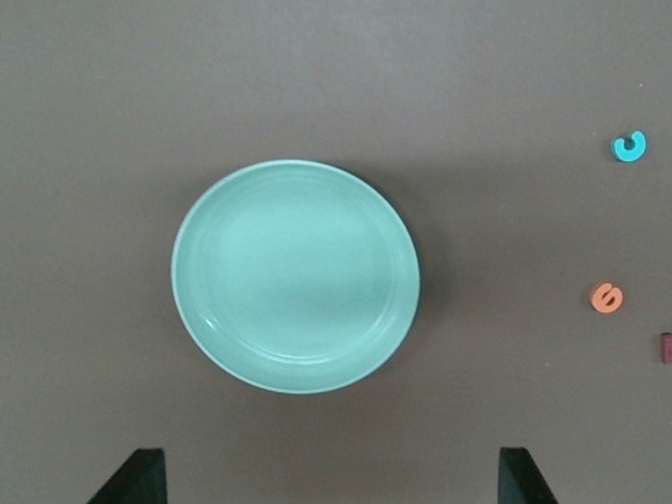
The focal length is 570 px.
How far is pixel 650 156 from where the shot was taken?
1.422ft

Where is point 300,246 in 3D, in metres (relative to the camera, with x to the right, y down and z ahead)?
(-0.029, -0.005, 0.467)

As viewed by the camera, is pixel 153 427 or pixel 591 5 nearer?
pixel 591 5

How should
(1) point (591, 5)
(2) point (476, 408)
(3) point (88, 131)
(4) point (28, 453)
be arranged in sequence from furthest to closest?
(4) point (28, 453)
(2) point (476, 408)
(3) point (88, 131)
(1) point (591, 5)

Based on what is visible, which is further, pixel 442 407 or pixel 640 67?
pixel 442 407

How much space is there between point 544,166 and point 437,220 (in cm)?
9.6

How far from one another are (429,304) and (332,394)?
0.121 meters

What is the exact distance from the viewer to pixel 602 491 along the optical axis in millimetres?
520

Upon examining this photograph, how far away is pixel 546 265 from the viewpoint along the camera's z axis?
463 mm

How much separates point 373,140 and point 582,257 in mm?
200

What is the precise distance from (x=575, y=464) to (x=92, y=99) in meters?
0.526

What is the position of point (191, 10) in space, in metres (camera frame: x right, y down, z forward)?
(-0.108, -0.181, 0.425)

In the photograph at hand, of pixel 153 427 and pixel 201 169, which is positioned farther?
pixel 153 427

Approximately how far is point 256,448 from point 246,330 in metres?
0.121

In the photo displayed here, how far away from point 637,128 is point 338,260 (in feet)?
0.857

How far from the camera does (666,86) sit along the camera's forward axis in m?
0.419

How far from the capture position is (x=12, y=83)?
1.469 feet

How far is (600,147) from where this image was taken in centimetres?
43.4

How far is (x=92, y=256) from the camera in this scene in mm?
483

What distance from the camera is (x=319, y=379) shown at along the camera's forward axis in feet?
1.576

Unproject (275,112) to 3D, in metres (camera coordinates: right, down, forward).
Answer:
(-0.047, -0.109, 0.442)

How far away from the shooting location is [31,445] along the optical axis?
538 millimetres

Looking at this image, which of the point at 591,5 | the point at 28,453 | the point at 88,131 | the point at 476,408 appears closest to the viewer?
the point at 591,5
